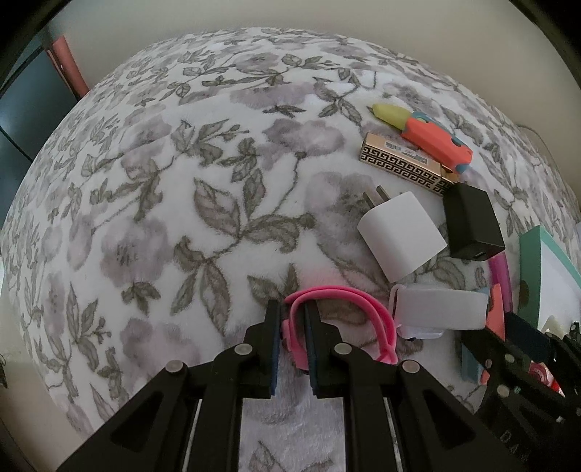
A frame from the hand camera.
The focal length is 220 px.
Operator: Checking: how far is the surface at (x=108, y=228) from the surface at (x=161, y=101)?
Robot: About 17.8 centimeters.
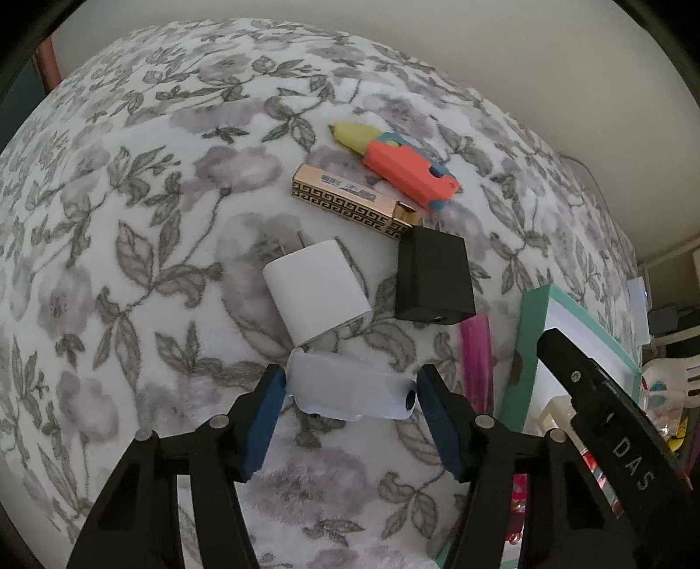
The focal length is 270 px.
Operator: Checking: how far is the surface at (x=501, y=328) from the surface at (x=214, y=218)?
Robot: About 21.2 centimeters.
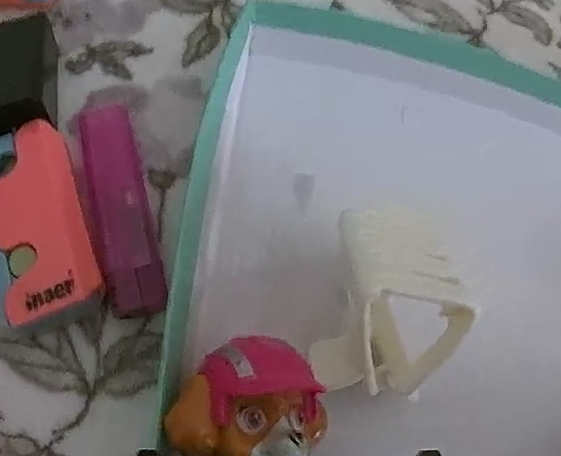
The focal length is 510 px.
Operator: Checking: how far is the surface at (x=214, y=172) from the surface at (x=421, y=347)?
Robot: About 9.4 centimeters.
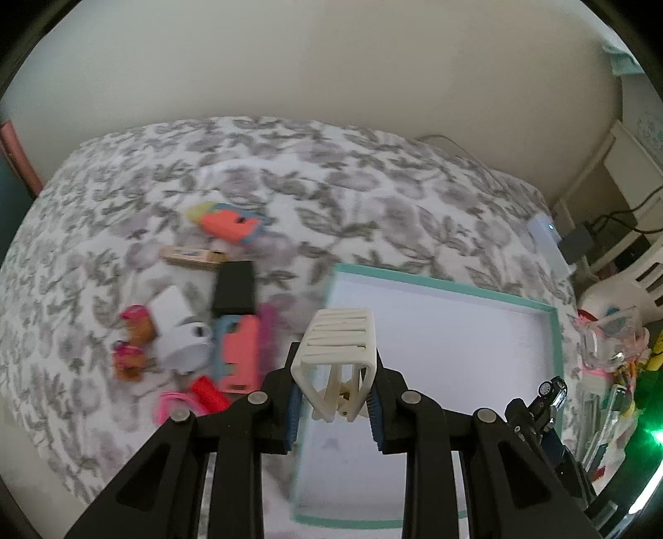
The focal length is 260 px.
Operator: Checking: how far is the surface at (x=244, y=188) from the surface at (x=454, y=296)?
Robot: About 28.5 centimeters.
